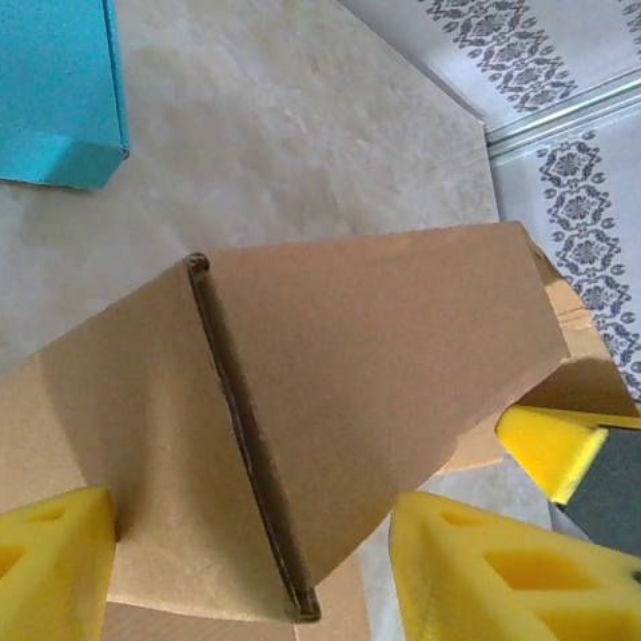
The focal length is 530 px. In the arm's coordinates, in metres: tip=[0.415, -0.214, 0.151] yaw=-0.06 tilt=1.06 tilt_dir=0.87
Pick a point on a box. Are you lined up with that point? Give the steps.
Box: pixel (365, 361)
Going straight down, the gripper lands at: (253, 516)
Offset right in the image ~ 0.009 m
Offset up in the image ~ 0.028 m
Image right, in the arm's axes = (cos(yaw), sin(yaw)) = (cos(-0.06), sin(-0.06)) = (0.998, -0.060)
Image up, in the arm's axes = (-sin(yaw), cos(yaw)) = (0.060, 0.998)
Move = offset right * image right + offset up * image up = 0.009 * (0.998, -0.060) + 0.028 * (0.060, 0.998) = (0.011, 0.027) m
New position = tip + move = (0.415, -0.214) + (0.011, 0.027) = (0.426, -0.187) m
Distance to move = sqrt(0.011**2 + 0.027**2) = 0.029 m
Lined up (within 0.02 m)? 0.029 >= 0.02, so no
